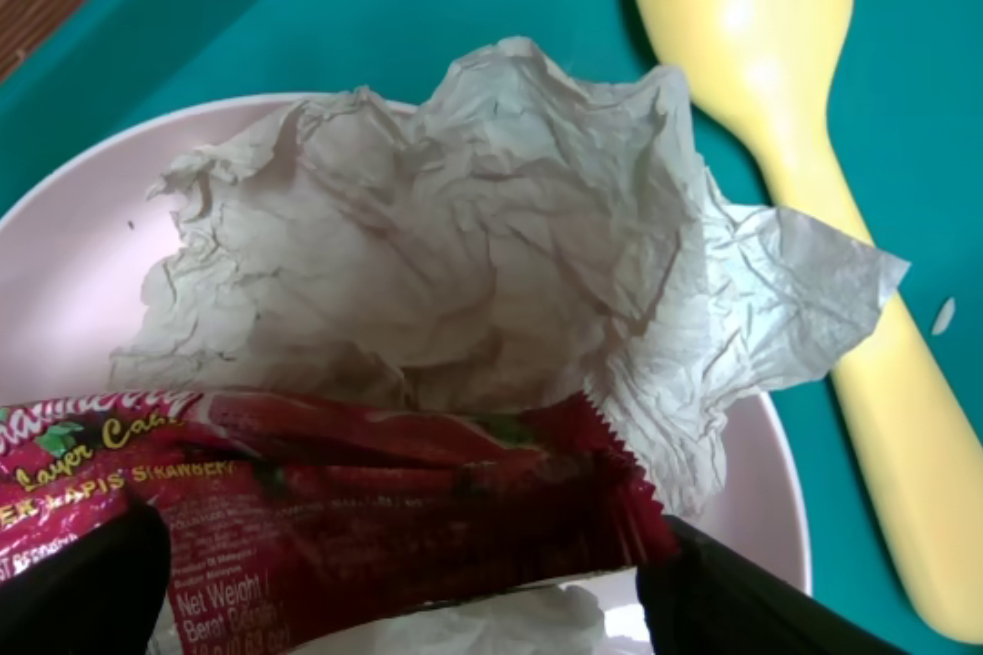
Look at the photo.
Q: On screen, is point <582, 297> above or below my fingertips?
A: above
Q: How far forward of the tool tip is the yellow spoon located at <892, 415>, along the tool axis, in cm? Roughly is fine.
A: 2
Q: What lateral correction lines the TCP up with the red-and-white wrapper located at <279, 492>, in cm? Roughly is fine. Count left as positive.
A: 2
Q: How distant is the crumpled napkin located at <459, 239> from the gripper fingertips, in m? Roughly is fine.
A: 0.05
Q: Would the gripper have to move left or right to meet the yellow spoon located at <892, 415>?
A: right
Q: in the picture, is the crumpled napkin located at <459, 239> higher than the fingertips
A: yes
